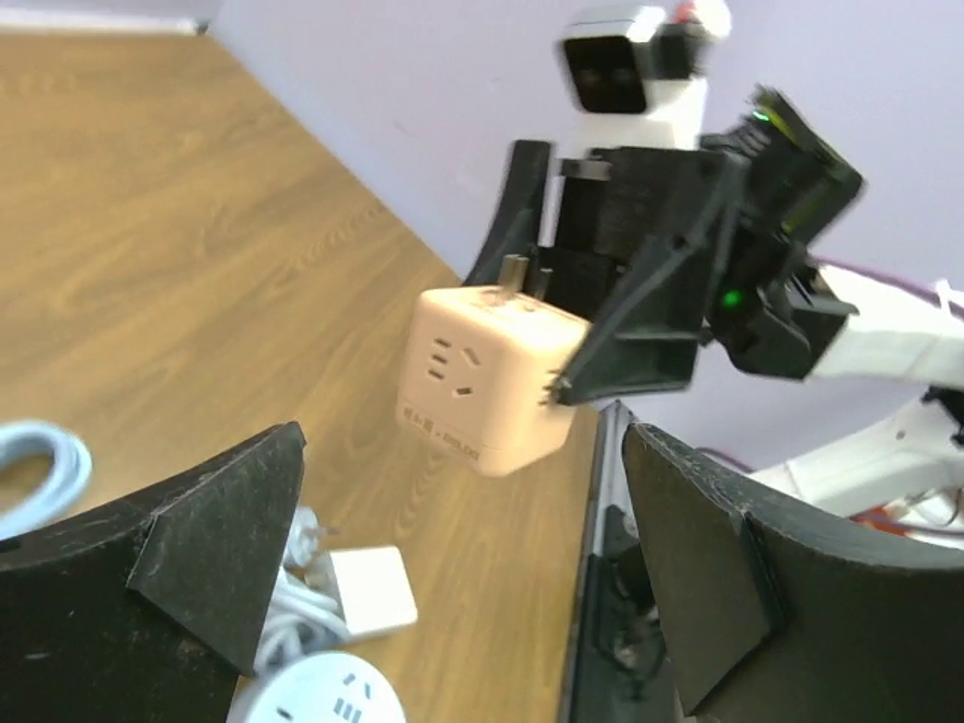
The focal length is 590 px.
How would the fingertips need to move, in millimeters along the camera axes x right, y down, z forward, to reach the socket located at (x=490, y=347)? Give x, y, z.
(7, -24, 52)
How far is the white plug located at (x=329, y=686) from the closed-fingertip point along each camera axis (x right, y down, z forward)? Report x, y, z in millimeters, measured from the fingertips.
(-79, 155, 167)
